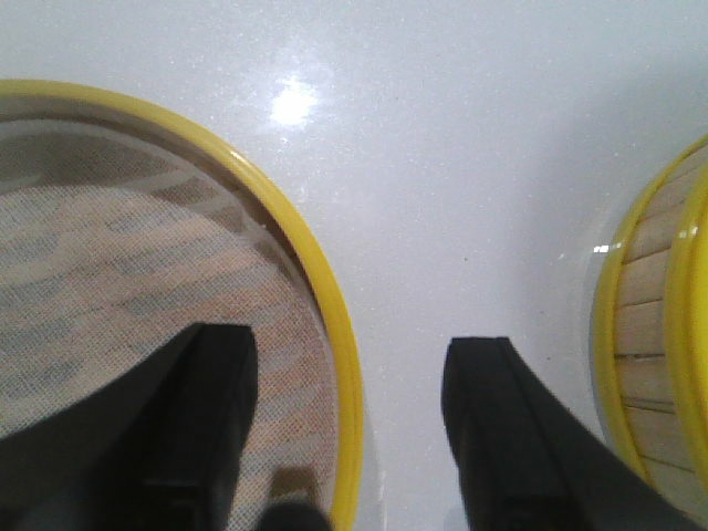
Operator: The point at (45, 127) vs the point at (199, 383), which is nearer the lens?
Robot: the point at (199, 383)
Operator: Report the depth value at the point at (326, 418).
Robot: 191 mm
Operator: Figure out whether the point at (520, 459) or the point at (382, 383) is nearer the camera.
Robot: the point at (520, 459)
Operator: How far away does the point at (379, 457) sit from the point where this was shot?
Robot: 213 mm
